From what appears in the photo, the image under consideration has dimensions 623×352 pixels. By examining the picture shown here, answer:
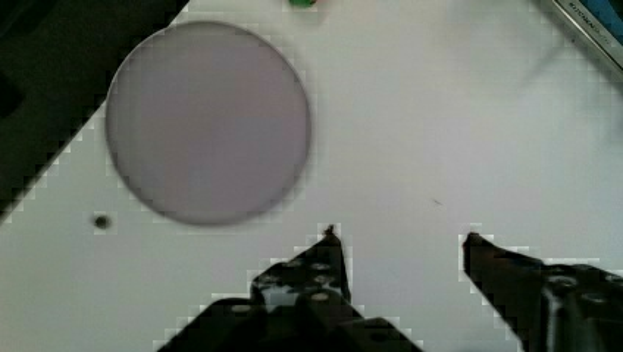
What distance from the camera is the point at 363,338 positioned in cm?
8.4

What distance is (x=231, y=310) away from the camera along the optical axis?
0.103 meters

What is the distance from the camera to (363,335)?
0.278ft

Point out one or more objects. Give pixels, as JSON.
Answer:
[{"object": "lilac plate", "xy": [207, 122]}]
